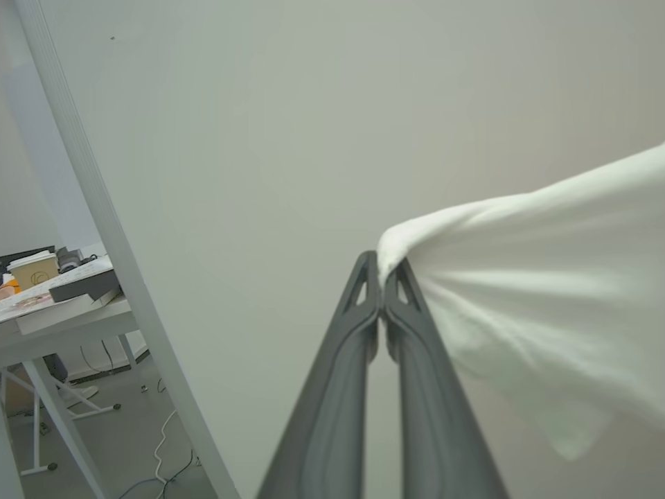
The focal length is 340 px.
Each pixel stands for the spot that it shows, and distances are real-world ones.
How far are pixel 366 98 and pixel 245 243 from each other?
0.462 ft

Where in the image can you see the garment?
(582,292)

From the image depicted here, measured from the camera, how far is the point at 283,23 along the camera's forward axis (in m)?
0.206

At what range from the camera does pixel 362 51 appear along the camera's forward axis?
228mm

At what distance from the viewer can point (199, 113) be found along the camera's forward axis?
0.727ft

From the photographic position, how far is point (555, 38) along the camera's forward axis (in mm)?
283

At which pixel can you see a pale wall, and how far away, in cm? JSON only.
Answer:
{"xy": [341, 104], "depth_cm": 22.4}

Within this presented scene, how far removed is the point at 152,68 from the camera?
0.696 feet

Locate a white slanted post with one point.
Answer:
(97, 208)

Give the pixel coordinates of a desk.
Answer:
(63, 337)

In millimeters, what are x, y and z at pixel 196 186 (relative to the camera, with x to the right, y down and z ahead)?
(-92, -43, 237)

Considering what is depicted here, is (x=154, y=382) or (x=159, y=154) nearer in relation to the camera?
(x=159, y=154)

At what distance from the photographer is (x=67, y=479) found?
136.6 centimetres

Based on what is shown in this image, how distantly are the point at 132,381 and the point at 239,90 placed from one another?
8.007ft

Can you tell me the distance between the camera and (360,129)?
24.3 cm

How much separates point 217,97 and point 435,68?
6.76 inches

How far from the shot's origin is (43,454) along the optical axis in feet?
5.167

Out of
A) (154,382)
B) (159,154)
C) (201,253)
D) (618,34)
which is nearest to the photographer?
(159,154)

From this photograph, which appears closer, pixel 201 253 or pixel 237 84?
pixel 237 84

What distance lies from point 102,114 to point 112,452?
1732mm

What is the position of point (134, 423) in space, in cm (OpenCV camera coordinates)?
(-92.0, 81.1, 165.8)
